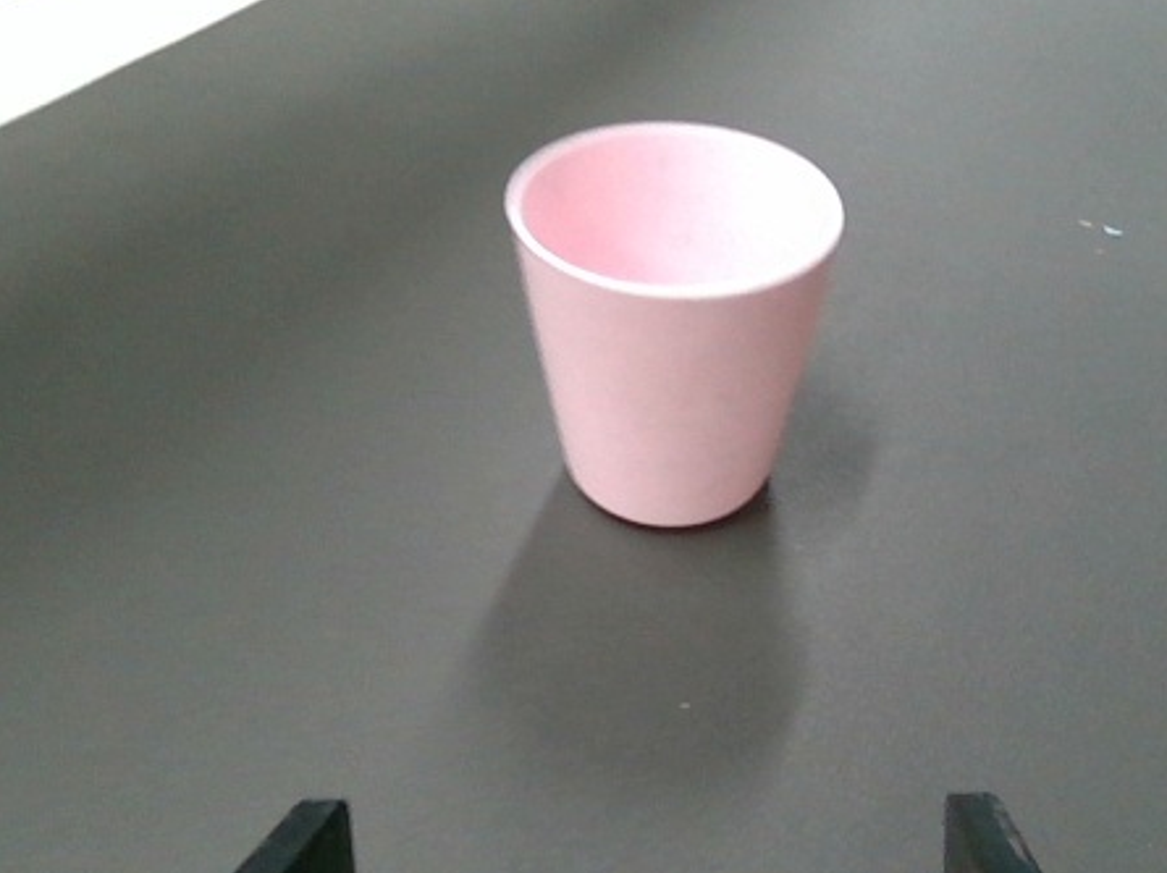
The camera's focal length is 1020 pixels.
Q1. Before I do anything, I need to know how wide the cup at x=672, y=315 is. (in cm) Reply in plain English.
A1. Around 7 cm across.

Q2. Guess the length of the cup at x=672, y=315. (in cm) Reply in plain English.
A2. Maybe 10 cm.

